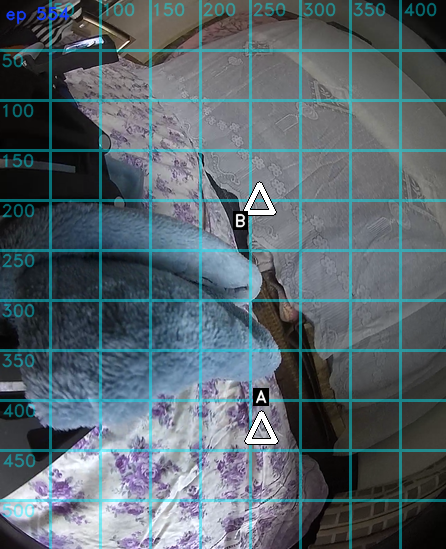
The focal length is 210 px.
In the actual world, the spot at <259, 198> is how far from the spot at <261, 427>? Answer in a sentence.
Measured in 3D, the distance from the spot at <259, 198> to the spot at <261, 427> is 60 centimeters.
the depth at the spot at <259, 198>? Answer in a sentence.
The spot at <259, 198> is at a depth of 62 centimeters.
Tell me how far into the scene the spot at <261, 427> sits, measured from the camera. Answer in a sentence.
The depth of the spot at <261, 427> is 27 centimeters.
